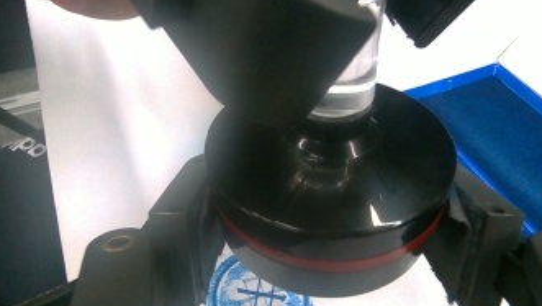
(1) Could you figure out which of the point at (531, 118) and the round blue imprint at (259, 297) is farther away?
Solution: the point at (531, 118)
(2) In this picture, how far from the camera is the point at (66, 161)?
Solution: about 19.2 cm
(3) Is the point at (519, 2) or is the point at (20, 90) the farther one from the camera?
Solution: the point at (20, 90)
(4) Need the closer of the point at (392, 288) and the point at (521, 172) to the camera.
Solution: the point at (392, 288)
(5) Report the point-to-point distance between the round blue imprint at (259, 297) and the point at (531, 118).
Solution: about 18.5 cm
